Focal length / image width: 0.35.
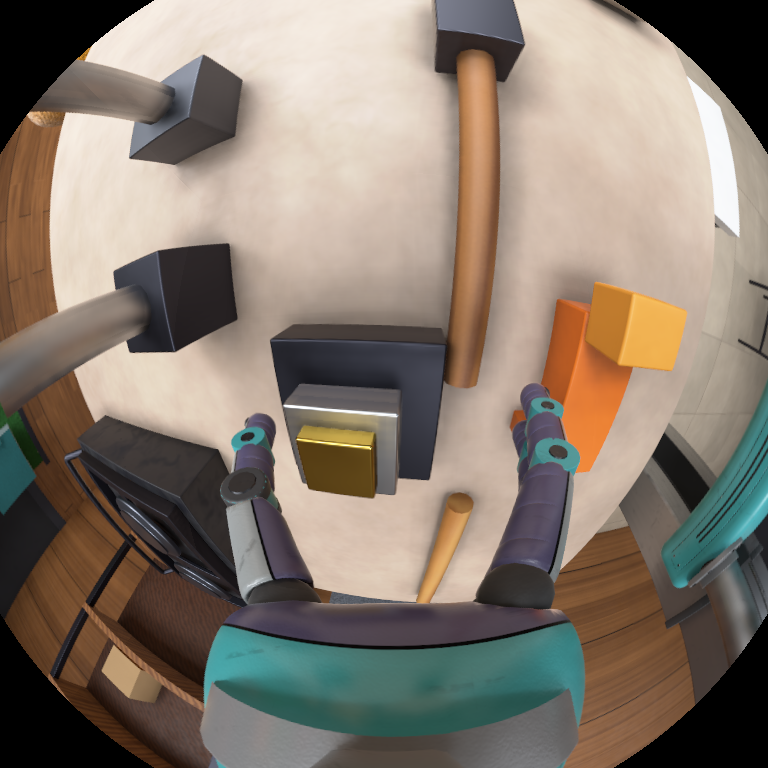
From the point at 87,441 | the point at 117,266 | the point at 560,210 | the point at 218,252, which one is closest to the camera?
the point at 560,210

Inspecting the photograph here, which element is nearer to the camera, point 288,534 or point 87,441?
point 288,534

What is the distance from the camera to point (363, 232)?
6.69 inches

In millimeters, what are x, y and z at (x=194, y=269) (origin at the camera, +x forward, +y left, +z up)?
(147, 135, 82)

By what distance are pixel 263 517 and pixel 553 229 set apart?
0.764 feet

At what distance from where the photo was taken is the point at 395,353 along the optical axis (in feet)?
0.549

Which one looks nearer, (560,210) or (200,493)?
(560,210)

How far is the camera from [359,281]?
18.7 centimetres

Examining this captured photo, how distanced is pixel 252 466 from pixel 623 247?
0.284 m

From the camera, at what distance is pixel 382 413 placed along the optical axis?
142 mm

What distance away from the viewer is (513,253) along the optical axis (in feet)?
0.531

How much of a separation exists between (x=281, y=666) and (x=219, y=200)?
27.3cm

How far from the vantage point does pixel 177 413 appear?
0.929 feet

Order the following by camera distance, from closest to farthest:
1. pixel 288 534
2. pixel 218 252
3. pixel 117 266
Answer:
pixel 288 534 → pixel 218 252 → pixel 117 266

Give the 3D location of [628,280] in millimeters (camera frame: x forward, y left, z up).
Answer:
(149, -206, 87)

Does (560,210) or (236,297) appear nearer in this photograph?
(560,210)

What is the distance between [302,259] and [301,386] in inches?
3.85

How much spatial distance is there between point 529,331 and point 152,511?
448 mm

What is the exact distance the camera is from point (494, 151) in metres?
0.105

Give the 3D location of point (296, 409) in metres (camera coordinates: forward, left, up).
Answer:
(0.147, 0.050, -0.014)

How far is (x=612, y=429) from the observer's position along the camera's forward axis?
0.214 meters

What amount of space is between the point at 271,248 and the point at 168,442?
12.44 inches

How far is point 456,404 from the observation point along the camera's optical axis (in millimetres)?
224
